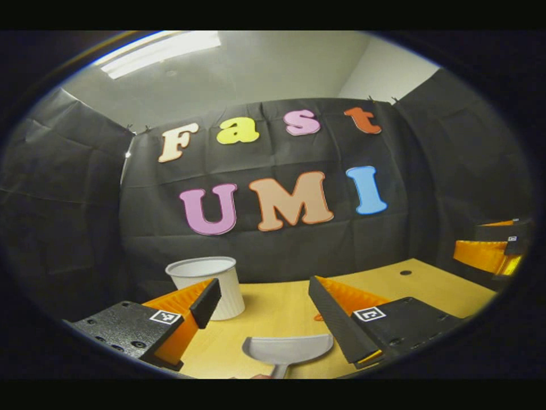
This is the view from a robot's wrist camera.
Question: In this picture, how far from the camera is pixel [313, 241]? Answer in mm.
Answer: Somewhere near 574 mm.

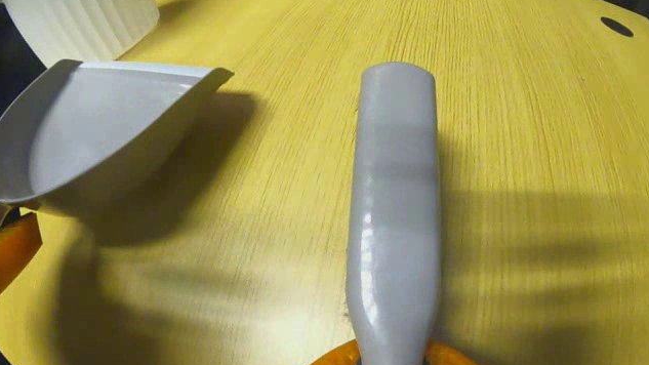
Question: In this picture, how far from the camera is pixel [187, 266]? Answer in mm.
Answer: Somewhere near 158 mm.

